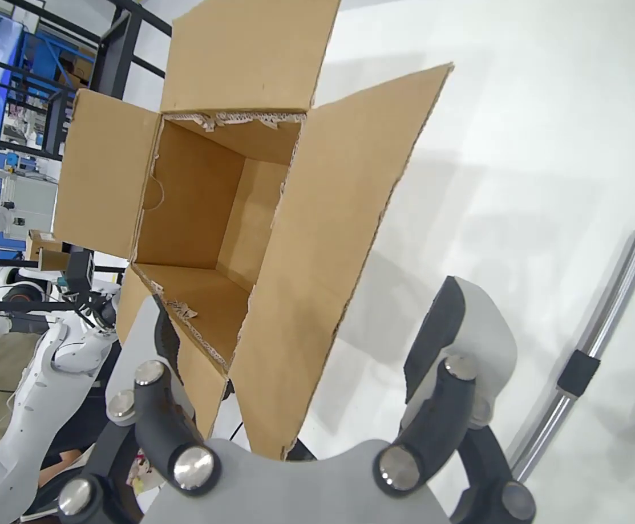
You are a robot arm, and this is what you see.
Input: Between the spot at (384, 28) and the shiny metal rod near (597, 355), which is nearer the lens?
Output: shiny metal rod near (597, 355)
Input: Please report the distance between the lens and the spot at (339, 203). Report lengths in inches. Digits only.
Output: 5.8
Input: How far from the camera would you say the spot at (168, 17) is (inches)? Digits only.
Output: 97.0
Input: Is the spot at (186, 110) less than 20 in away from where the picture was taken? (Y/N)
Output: Y
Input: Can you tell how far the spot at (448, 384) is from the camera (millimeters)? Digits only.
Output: 71
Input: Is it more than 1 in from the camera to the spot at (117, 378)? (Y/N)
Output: Y
